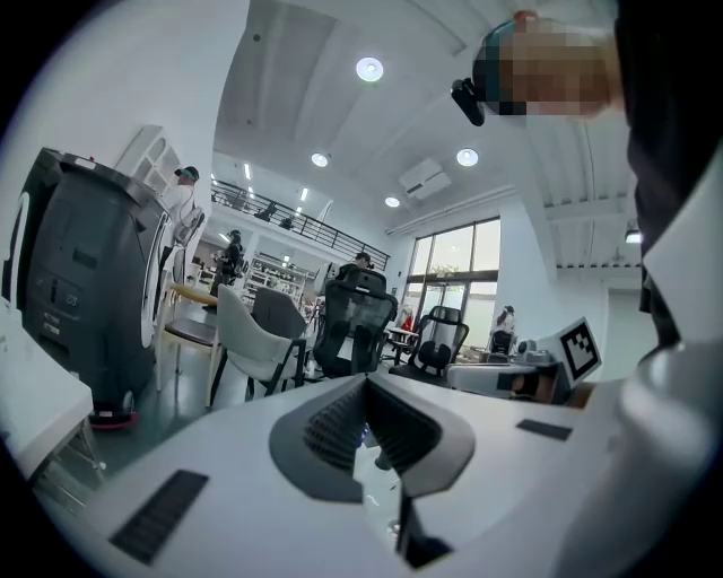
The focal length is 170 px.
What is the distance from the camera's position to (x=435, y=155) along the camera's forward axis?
3650 millimetres

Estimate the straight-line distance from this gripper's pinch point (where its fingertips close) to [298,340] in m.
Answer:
0.754

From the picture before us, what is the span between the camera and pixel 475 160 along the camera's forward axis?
9.723 feet

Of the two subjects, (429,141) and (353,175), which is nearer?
(429,141)

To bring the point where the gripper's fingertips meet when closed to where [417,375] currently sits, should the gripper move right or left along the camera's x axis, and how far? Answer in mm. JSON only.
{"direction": "right", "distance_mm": 484}

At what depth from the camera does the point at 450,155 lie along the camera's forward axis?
136.38 inches

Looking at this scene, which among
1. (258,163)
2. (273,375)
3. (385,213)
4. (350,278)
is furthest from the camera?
(385,213)

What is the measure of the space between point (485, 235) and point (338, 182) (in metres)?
4.891

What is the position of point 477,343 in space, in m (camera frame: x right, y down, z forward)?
(2.629, 1.234, 3.357)

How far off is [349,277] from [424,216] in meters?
5.051

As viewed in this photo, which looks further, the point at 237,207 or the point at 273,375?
the point at 237,207

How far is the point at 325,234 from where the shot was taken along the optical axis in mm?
5643

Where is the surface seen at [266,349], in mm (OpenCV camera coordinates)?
(-402, 252, 641)

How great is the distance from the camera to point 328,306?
3.928 ft

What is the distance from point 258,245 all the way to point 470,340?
6451 mm

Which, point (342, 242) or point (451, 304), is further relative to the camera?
point (342, 242)

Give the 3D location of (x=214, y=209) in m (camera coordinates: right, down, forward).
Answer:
(-4.427, -2.417, 3.877)

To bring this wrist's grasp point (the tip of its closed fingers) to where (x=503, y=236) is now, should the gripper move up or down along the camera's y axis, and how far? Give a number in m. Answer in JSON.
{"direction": "up", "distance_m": 1.321}

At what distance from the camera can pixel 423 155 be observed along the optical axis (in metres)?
3.792

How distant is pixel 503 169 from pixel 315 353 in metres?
5.499

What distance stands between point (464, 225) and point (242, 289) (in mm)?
6807

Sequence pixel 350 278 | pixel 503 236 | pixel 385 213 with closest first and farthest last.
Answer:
pixel 350 278, pixel 503 236, pixel 385 213

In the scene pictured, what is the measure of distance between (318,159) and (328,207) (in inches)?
67.32

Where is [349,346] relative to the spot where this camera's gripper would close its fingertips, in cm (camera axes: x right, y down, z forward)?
(-9.2, 33.7, 103.2)

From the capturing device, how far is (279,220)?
4.905 meters

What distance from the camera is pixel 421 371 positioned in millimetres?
1512

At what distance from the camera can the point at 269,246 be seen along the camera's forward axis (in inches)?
192.91
